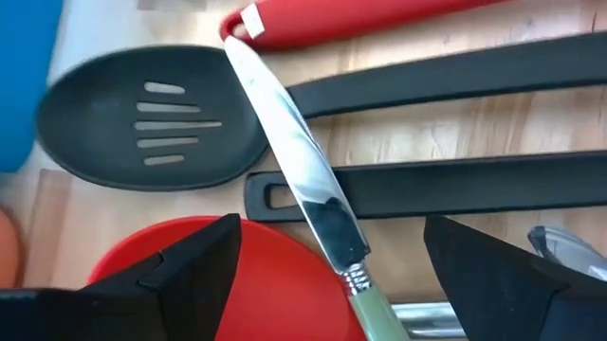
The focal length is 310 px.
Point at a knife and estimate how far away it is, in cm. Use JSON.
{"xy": [304, 165], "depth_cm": 10.5}
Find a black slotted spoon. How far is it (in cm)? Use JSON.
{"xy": [148, 127], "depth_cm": 12.9}
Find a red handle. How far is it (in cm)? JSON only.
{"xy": [304, 23], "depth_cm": 11.4}
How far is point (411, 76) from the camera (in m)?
0.101
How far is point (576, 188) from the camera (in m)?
0.089
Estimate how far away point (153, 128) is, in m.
0.129
